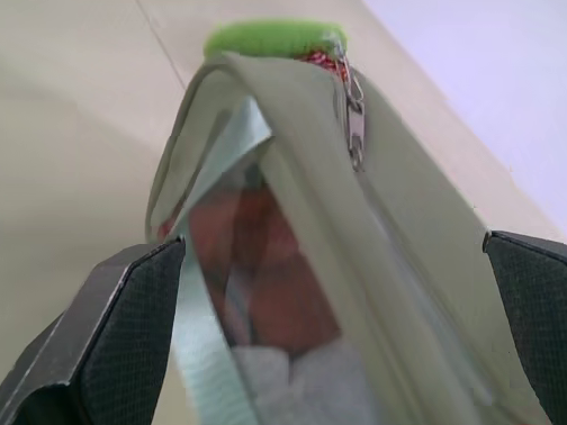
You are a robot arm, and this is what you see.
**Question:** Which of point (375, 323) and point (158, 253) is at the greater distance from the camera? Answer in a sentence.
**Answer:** I'd go with point (375, 323).

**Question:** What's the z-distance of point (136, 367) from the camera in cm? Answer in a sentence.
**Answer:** It's about 7.2 cm away.

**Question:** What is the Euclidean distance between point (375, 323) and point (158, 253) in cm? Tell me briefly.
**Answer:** About 5.9 cm.

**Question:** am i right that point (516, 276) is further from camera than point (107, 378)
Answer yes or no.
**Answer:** Yes

